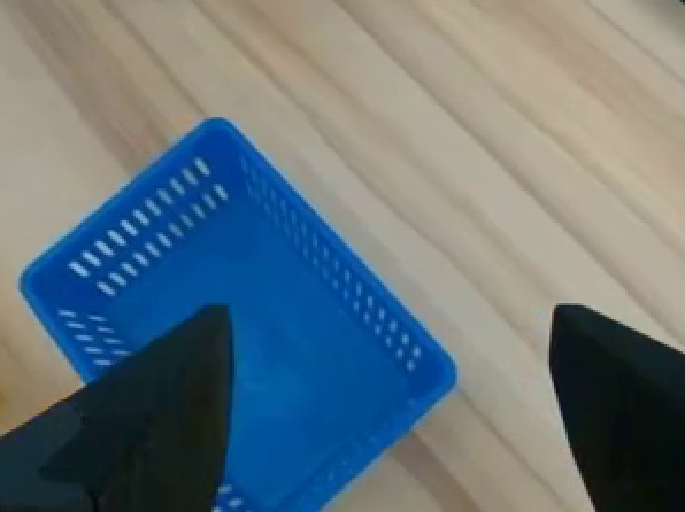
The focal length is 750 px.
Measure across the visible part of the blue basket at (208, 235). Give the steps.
True size ≈ 15.2 cm
Opposite edges: (101, 207), (350, 478)
Size in the image = √((350 - 101)² + (478 - 207)²) = 368 px
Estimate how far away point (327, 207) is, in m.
0.371
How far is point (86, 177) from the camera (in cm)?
39.0
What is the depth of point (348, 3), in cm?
40.8
